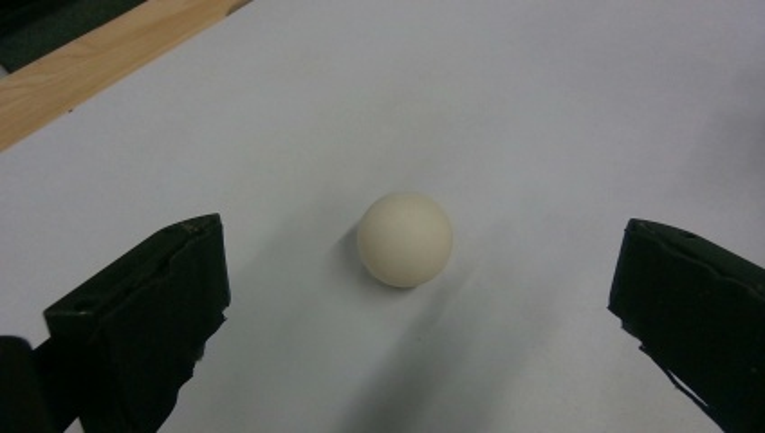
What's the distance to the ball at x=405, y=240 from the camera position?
15.1 centimetres.
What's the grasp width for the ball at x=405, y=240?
4.0 centimetres.
